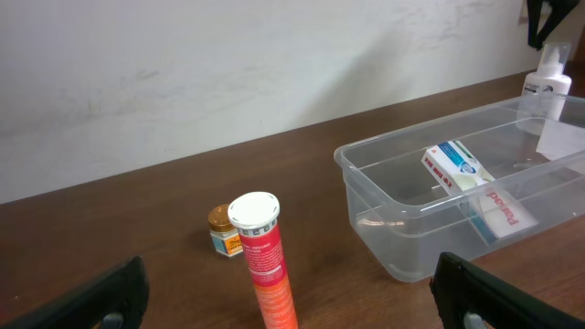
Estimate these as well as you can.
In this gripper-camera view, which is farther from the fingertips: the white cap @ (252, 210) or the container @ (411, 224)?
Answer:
the container
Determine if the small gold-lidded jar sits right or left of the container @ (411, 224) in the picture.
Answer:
left
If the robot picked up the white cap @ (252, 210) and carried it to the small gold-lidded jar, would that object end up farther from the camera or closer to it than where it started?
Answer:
farther
